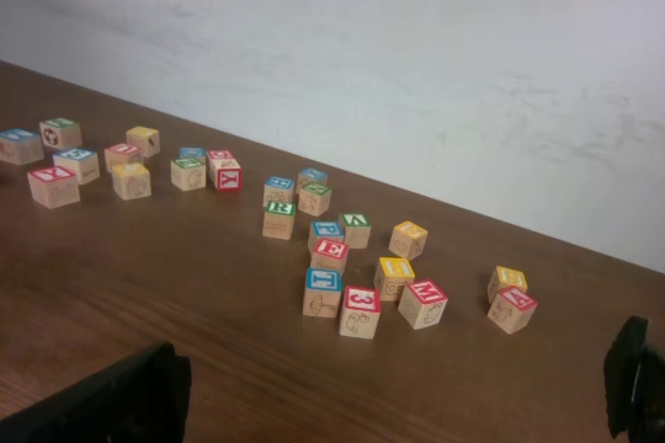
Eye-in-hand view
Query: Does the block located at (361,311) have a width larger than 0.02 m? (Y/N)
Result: Y
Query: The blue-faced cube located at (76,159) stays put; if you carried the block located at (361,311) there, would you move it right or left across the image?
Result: left
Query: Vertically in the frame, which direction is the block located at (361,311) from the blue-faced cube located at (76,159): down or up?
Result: down
